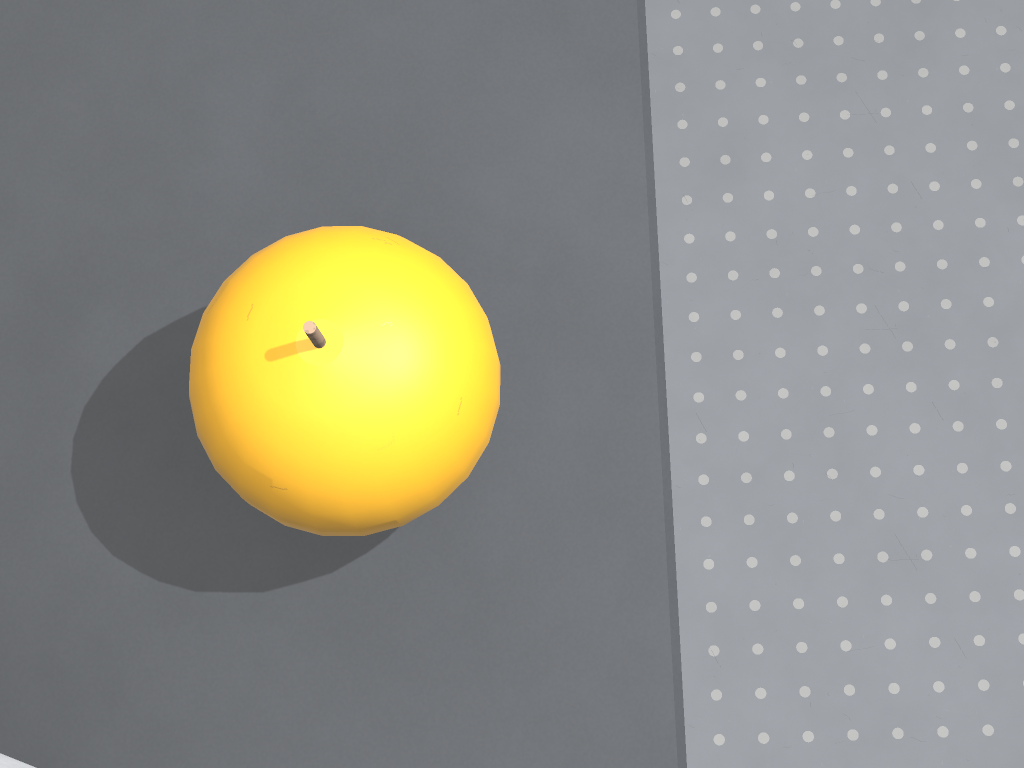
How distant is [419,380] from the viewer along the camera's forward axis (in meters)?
0.33

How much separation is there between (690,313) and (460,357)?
3.035 ft

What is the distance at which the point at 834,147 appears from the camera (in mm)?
1277

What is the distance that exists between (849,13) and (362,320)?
3.429 ft

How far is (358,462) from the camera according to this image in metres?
0.33

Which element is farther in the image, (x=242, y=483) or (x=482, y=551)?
(x=482, y=551)

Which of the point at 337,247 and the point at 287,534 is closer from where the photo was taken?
the point at 337,247

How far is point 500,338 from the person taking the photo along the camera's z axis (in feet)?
1.28

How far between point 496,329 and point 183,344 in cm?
7.2

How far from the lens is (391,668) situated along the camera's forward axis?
37.5 centimetres

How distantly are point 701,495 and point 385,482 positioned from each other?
89.8cm

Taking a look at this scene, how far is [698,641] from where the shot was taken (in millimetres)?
1194

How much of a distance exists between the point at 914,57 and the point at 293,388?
1047mm

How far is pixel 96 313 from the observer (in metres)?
0.40

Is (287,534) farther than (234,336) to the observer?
Yes

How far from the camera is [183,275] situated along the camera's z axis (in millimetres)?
401

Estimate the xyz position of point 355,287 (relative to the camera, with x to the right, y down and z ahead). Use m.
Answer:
(-0.030, -0.019, 0.336)

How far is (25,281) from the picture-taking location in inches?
15.90

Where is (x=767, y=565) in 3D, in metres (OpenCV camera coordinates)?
(0.178, 0.127, 1.203)

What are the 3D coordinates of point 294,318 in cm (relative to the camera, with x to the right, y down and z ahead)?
(-4.2, -1.3, 33.4)

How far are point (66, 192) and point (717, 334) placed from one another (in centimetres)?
87.7
